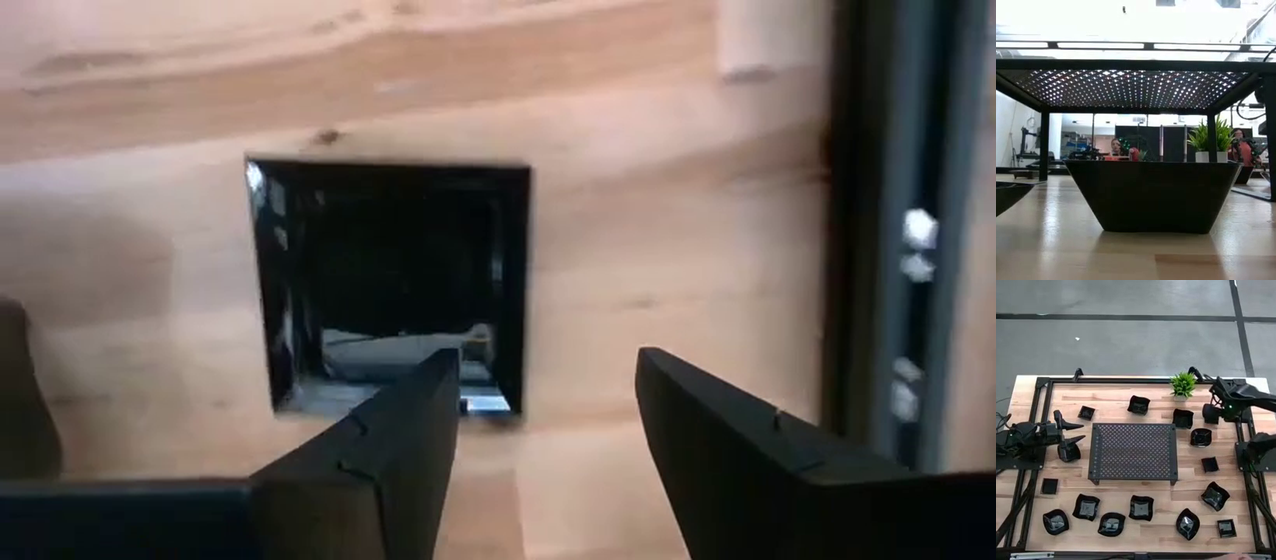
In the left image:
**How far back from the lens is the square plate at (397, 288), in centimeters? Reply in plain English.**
The distance from the camera to the square plate at (397, 288) is 13.3 centimeters.

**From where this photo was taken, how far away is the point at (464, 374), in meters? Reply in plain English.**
The camera sees the point at (464, 374) at a depth of 0.139 meters.

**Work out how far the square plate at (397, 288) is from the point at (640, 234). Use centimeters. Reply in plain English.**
The real-world distance between the square plate at (397, 288) and the point at (640, 234) is approximately 6.5 centimeters.

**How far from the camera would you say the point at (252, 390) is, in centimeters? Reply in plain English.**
The point at (252, 390) lies at roughly 14.2 centimeters from the camera.

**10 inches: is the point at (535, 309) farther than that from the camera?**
No

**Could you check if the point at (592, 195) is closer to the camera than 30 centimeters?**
Yes

